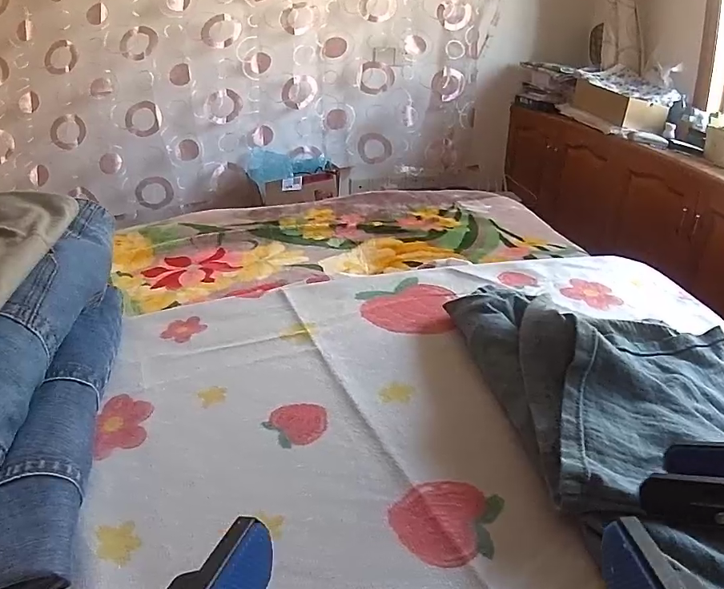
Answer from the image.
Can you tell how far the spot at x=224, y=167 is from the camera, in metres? 1.96 m.
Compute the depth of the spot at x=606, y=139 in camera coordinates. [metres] 1.61 m.
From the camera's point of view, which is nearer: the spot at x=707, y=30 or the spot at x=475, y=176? The spot at x=707, y=30.
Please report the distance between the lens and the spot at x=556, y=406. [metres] 0.24 m.
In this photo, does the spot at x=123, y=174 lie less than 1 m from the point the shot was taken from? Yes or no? No.
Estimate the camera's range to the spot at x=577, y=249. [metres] 1.17 m.
